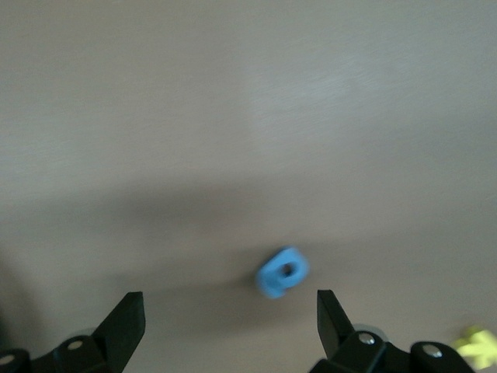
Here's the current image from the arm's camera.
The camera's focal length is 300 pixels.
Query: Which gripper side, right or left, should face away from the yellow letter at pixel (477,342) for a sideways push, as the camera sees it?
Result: left
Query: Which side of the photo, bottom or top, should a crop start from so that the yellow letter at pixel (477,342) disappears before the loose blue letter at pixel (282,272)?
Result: bottom
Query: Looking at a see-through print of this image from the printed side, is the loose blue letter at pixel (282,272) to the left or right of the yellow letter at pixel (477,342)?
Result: left
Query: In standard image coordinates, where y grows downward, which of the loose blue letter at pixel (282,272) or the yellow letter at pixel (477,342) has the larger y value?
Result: the yellow letter
